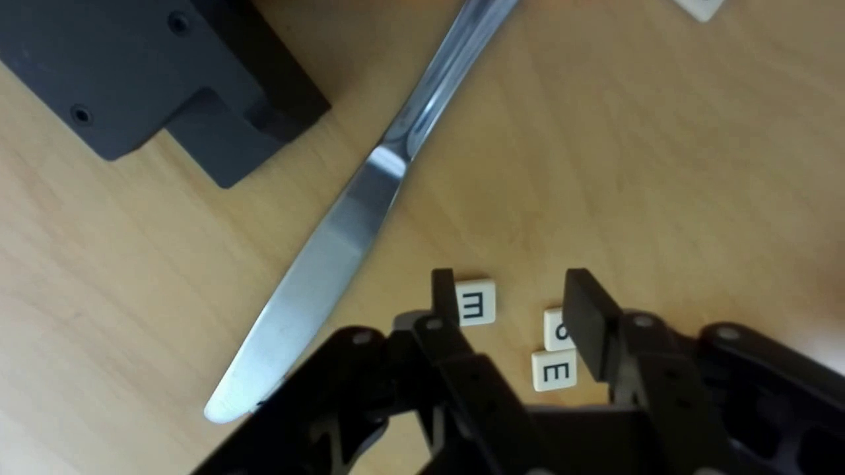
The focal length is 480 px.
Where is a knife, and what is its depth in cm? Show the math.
Position in the image: (315, 281)
Endpoints: (340, 195), (382, 222)
Apparent size = √((382 − 340)² + (222 − 195)²) = 50 px
True size ≈ 1.8 cm
Distance = focal length × true size ÷ apparent size = 480 × 1.8 ÷ 50 = 17.3 cm
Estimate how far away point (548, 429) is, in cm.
8.9
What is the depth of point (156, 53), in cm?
11.2
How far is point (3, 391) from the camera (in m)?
0.190
